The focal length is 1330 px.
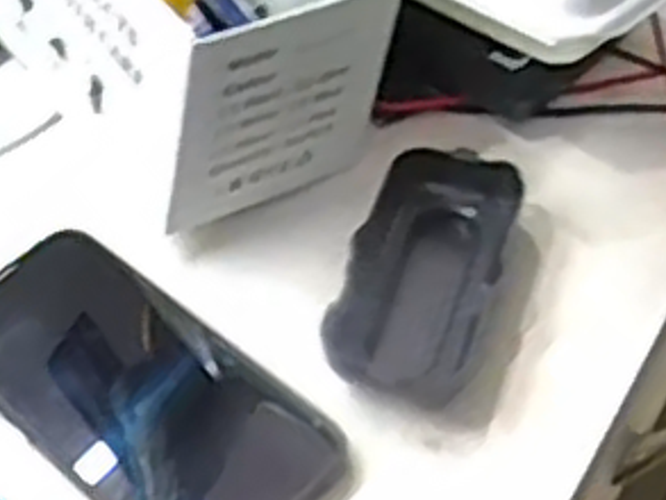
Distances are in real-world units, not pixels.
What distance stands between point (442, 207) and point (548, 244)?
4.2 centimetres

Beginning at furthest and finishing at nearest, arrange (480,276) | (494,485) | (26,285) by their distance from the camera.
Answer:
(26,285)
(480,276)
(494,485)

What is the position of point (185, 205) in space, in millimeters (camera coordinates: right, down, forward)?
(-56, -17, 504)

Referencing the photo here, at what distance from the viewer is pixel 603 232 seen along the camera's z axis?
20.76 inches

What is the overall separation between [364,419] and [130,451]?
401mm

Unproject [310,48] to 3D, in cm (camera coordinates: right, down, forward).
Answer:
(-0.8, -7.2, 47.3)

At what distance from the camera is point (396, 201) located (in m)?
0.520

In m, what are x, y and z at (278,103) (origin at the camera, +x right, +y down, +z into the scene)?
(-0.020, -0.054, 0.487)

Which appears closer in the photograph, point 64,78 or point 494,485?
point 494,485

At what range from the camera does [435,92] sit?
592mm

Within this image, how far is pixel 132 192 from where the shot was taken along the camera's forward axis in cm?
50.3

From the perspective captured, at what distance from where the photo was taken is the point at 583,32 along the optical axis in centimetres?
48.8

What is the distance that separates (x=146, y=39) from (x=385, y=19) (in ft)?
0.297

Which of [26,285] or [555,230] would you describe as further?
[26,285]

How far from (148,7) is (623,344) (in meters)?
0.205

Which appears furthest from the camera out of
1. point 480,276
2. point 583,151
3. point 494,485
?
point 583,151

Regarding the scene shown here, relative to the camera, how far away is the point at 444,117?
1.871 feet

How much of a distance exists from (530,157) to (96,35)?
0.185 metres

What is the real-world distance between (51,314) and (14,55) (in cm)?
29.0

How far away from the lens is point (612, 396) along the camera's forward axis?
0.475m

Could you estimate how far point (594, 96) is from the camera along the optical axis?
56.8 cm

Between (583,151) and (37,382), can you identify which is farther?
(37,382)

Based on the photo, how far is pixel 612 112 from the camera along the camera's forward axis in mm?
565
